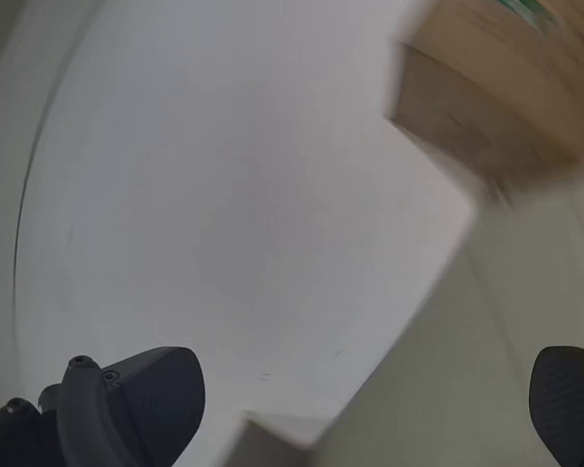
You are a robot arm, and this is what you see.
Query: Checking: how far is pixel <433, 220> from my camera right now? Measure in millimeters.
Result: 1042 mm
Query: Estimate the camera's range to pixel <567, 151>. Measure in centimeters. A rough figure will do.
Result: 41 cm
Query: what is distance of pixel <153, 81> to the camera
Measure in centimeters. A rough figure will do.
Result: 130 cm
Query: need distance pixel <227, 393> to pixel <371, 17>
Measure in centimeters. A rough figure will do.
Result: 192 cm
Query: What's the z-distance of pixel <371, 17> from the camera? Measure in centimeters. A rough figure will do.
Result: 98 cm
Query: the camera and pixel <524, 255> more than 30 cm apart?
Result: yes
